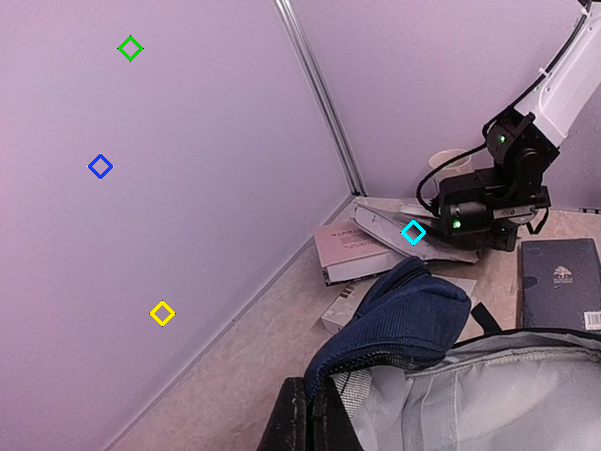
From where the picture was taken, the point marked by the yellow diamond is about 24 in away.
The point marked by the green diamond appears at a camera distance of 20 in.
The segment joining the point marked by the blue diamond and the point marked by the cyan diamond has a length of 22 in.
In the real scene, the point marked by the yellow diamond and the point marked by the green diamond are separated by 20 in, point to point.
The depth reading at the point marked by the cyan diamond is 22 in.
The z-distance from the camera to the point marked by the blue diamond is 20 in.
